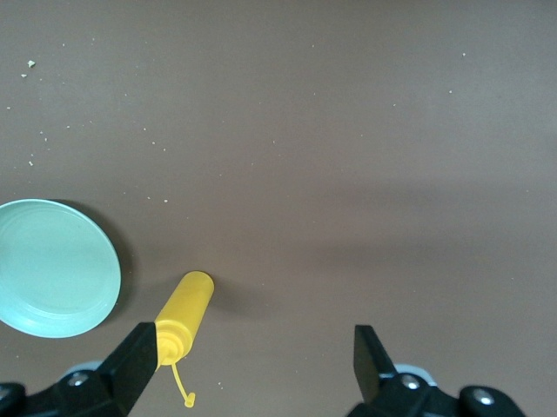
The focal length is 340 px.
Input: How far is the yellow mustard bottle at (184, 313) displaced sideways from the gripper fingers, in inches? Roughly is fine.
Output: 4 inches left.
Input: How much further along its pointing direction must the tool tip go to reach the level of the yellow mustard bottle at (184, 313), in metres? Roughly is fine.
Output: 0.20 metres.
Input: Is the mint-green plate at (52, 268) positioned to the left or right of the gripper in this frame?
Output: Left.
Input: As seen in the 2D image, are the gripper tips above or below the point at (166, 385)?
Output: Above.
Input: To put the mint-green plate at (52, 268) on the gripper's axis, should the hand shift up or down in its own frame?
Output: Down.
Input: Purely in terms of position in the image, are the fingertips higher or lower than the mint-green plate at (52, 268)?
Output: Lower.
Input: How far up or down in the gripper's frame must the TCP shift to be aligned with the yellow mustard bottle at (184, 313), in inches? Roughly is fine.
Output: 3 inches down.
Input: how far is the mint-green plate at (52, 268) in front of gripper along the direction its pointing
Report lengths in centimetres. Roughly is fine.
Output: 30 centimetres.
